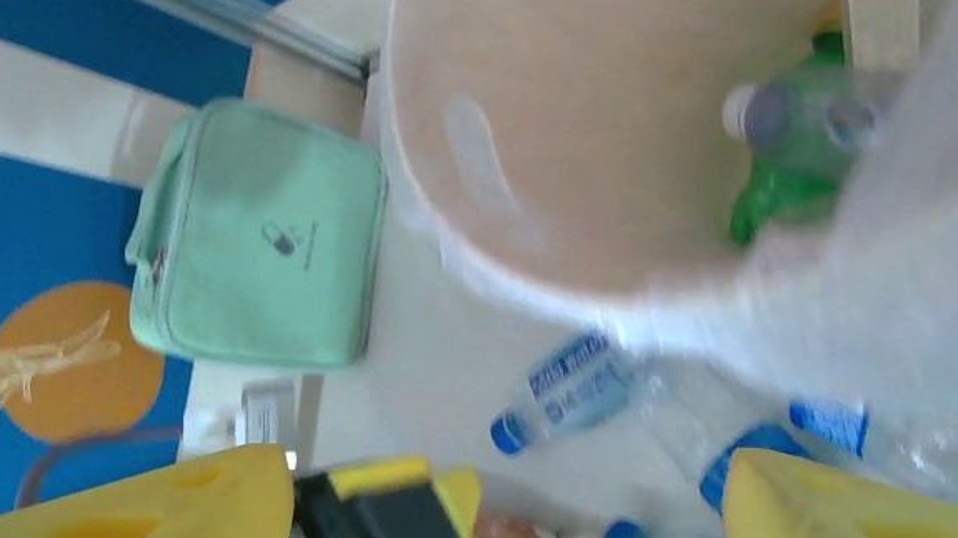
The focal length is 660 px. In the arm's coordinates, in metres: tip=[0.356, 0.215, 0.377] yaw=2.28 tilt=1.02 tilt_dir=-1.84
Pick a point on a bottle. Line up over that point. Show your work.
Bottle: pixel (805, 122)
Where the gripper would land: (940, 464)
Error right in the image ≈ -0.020 m
Error up in the image ≈ 0.167 m
Image right, in the arm's axes = (cos(yaw), sin(yaw)) = (cos(2.28), sin(2.28)) = (-0.651, 0.759)
Image up, in the arm's axes = (-sin(yaw), cos(yaw)) = (-0.759, -0.651)
Move = error right × image right + error up × image up = -0.020 × (-0.651, 0.759) + 0.167 × (-0.759, -0.651) = (-0.114, -0.124) m
Goal = tip + move = (0.356, 0.215) + (-0.114, -0.124) = (0.242, 0.091) m
Distance to move = √((-0.114)² + (-0.124)²) = 0.168 m
Lined up before moving (within 0.02 m)? 0.168 ≥ 0.02, so no
